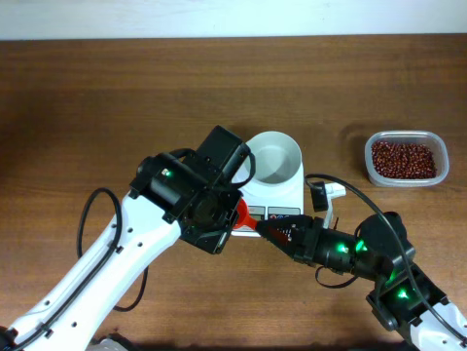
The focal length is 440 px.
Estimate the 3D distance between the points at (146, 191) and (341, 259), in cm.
31.6
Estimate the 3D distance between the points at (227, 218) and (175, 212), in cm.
18.7
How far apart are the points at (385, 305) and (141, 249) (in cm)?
35.0
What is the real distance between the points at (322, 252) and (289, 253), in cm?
4.8
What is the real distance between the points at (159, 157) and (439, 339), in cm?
39.9
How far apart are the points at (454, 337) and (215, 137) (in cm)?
37.4
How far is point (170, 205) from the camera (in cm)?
46.2
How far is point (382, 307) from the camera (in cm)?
59.7
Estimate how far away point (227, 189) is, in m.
0.653
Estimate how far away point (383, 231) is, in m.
0.570
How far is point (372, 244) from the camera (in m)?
0.562
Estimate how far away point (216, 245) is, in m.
0.631
